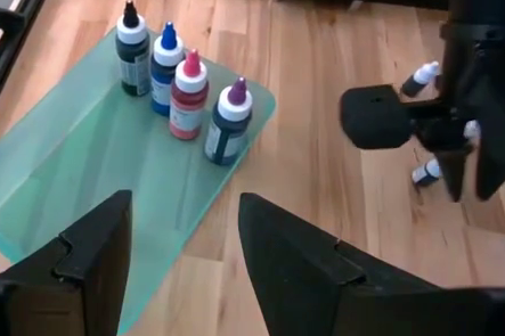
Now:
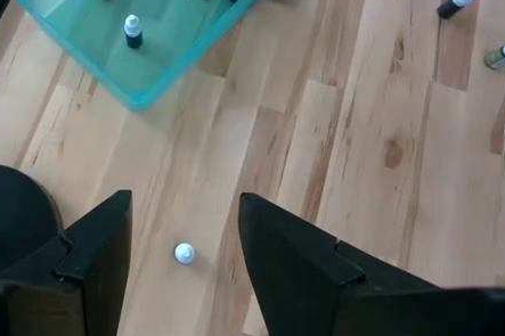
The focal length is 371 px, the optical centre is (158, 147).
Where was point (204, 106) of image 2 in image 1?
[203, 305]
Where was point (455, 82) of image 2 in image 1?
[493, 221]
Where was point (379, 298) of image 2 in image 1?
on the gripper
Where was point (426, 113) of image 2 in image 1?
[476, 268]
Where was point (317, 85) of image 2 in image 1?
hidden
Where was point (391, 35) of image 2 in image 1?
[401, 174]
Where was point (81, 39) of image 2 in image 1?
[41, 235]
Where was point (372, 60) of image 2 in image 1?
[389, 209]
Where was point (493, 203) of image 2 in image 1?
out of view
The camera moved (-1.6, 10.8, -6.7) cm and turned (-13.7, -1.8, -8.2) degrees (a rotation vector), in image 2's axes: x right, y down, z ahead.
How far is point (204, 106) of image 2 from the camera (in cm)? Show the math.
In image 1: (203, 305)
Lens distortion: small
Without the rotation = (203, 305) rotated by (13.7, 1.8, 8.2) degrees = (196, 214)
Shift in y = 214 - 106 = 108 px
Pixels from centre = 214 - 147 = 67 px
Depth = (focal length * move down - pixels from centre * move ahead) / shift = (371 * 10.8 - 67 * (-6.7)) / 108 = (4006.8 - (-448.9)) / 108 = 4455.7 / 108 = 41.3 cm
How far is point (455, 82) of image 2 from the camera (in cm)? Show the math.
In image 1: (493, 221)
Lens distortion: too large to triangulate
Depth by eye ~ 42.1 cm
